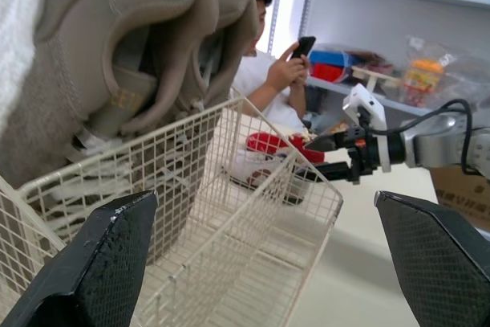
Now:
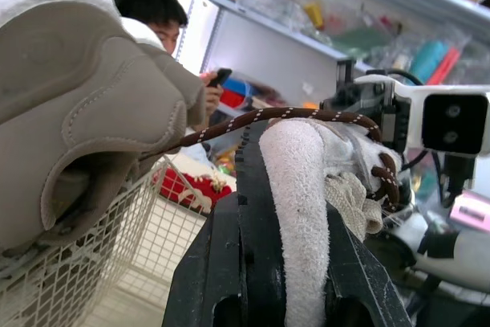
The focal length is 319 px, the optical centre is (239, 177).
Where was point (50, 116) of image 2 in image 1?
[105, 0]
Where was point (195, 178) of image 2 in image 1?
[287, 137]
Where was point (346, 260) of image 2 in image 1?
on the gripper
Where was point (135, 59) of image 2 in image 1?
out of view
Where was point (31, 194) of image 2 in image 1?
[100, 65]
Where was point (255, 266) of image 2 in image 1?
on the gripper
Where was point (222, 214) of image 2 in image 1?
on the gripper
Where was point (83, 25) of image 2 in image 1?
out of view
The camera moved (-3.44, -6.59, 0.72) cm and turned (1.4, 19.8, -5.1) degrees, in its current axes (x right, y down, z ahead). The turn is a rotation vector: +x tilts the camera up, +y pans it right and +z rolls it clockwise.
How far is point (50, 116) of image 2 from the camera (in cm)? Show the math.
Match in image 1: (105, 0)
Lens distortion: small
With the camera's turn undone = (105, 0) rotated by (-1.4, -19.8, 5.1) degrees = (-28, -49)
Shift in y = -49 − 116 = -165 px
Pixels from centre = -49 − 177 = -226 px
Depth = (focal length × move down − pixels from centre × move ahead) ÷ shift = (319 × (-6.59) − (-226) × 0.72) ÷ (-165) = (-2102.21 − (-162.72)) ÷ (-165) = -1939.49 ÷ (-165) = 11.8 cm
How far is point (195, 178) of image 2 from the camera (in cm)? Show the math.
Match in image 1: (287, 137)
Lens distortion: small
With the camera's turn undone = (287, 137) rotated by (-1.4, -19.8, 5.1) degrees = (179, 144)
Shift in y = 144 − 178 = -34 px
Pixels from centre = 144 − 177 = -33 px
Depth = (focal length × move down − pixels from centre × move ahead) ÷ shift = (319 × (-6.59) − (-33) × 0.72) ÷ (-34) = (-2102.21 − (-23.76)) ÷ (-34) = -2078.45 ÷ (-34) = 61.1 cm
